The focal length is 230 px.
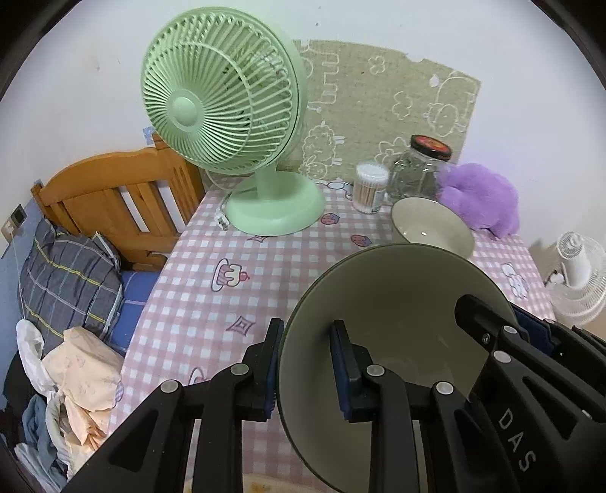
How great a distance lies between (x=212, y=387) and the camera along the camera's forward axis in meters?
0.07

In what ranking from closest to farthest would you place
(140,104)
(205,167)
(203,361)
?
(203,361) → (205,167) → (140,104)

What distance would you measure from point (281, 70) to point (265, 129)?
0.06 m

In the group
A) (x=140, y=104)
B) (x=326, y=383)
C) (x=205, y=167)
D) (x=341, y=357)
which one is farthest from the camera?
(x=140, y=104)

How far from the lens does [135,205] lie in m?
0.51

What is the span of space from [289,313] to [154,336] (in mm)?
180

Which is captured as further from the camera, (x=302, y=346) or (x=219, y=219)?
(x=219, y=219)

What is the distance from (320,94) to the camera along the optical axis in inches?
12.75

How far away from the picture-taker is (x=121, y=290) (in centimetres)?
59.0

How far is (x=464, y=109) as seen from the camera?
0.936 ft

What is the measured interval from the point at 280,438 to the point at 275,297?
168mm

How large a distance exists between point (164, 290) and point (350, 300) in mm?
279

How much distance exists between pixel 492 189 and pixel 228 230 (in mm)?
493

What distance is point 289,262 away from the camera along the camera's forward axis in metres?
0.32

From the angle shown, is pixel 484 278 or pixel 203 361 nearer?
pixel 484 278

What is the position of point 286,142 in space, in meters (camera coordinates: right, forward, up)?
(-0.020, 0.214, 0.124)

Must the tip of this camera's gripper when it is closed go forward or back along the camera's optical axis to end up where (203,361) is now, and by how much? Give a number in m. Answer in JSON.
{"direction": "forward", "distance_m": 0.100}

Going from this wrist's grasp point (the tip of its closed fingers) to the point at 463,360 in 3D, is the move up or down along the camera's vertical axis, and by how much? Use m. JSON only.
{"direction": "down", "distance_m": 0.025}

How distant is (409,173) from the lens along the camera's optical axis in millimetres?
323

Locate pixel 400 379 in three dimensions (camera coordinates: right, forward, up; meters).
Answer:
(0.034, 0.072, -0.041)

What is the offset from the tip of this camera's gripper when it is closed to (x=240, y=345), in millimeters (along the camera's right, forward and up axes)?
(-73, 115, -56)

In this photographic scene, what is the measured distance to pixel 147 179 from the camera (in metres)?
0.44

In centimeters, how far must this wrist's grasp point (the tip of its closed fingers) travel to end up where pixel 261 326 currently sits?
14.5

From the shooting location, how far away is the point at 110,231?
0.60m

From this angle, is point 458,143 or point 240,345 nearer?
point 240,345

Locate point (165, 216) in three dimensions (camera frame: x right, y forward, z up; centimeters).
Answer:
(-38.7, 55.2, 13.4)

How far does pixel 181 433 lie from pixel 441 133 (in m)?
0.51
